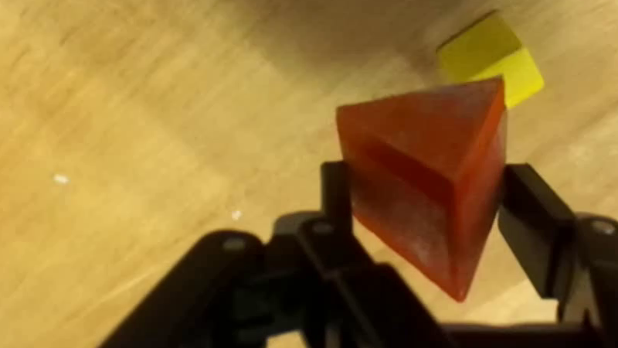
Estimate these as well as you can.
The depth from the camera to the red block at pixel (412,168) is 0.135 m.
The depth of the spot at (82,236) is 0.267 m.
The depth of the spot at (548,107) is 0.243 m.
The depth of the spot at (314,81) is 0.227 m.
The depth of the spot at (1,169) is 0.242 m.
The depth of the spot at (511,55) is 0.205 m.
